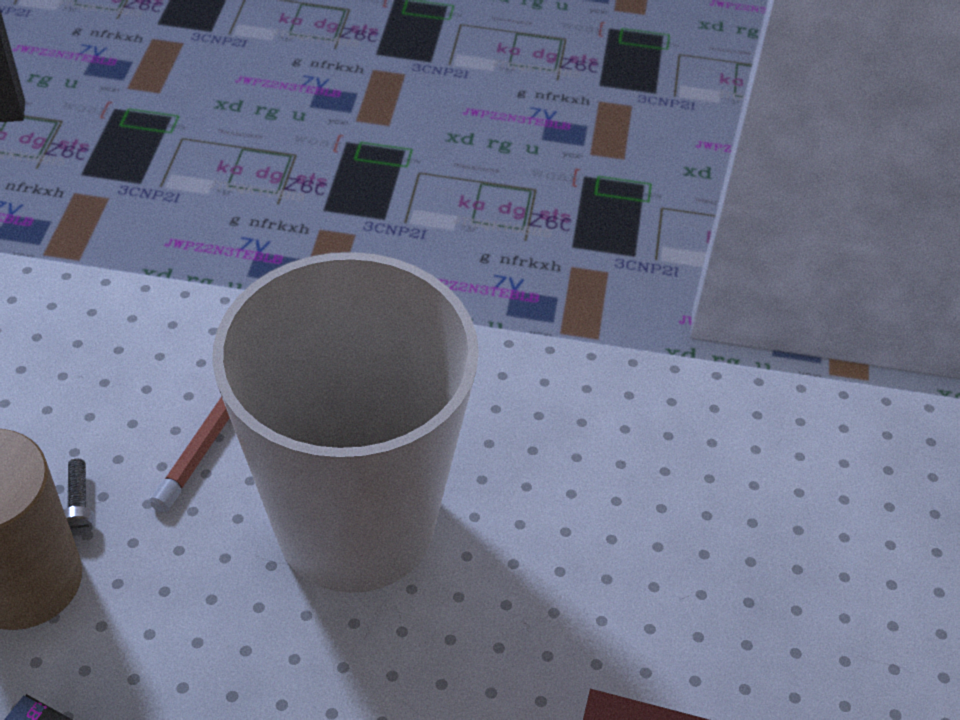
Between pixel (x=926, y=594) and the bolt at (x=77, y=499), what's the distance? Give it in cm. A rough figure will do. 28 centimeters
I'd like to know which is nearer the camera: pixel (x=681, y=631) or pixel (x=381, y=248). pixel (x=681, y=631)
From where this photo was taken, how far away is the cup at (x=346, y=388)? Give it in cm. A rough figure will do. 45 centimeters
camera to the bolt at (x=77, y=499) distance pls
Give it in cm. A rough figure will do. 46 centimeters
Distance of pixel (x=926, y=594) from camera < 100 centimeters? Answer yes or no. yes
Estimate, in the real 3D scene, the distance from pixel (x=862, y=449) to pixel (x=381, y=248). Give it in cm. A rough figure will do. 137 centimeters
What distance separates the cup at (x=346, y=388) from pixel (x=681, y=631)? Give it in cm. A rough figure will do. 13 centimeters
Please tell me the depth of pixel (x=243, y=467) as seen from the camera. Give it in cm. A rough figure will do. 48 centimeters
